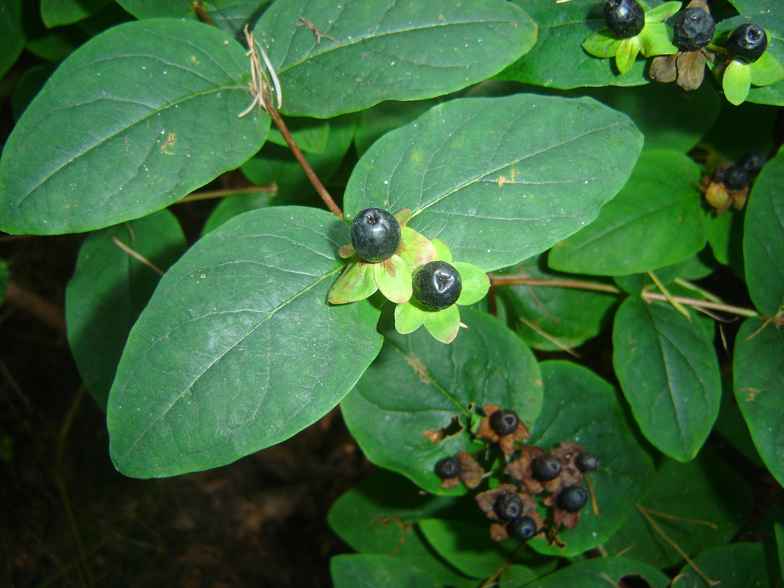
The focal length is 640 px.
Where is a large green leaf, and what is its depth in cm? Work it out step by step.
Location: (499, 172)
Edge pixels: (346, 193), (638, 153)
Size in pixels = √((638 − 346)² + (193 − 153)²) = 295 px
Physical size ≈ 5.1 cm
Depth = focal length × physical size ÷ size in pixels = 640 × 5.1 ÷ 295 = 11.1 cm
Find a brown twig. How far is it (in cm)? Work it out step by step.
Location: (300, 158)
Edge pixels: (261, 93), (341, 218)
Size in pixels = √((341 − 261)² + (218 − 93)²) = 148 px
Physical size ≈ 2.9 cm
Depth = focal length × physical size ÷ size in pixels = 640 × 2.9 ÷ 148 = 12.5 cm
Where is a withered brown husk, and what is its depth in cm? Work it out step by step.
Location: (495, 437)
Edge pixels: (481, 419), (522, 441)
Size in pixels = √((522 − 481)² + (441 − 419)²) = 47 px
Physical size ≈ 1.0 cm
Depth = focal length × physical size ÷ size in pixels = 640 × 1.0 ÷ 47 = 13.6 cm
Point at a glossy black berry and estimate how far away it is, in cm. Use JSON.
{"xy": [375, 234], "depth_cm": 9.5}
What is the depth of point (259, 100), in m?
0.122
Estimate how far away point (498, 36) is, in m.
0.117
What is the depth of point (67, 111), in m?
0.113
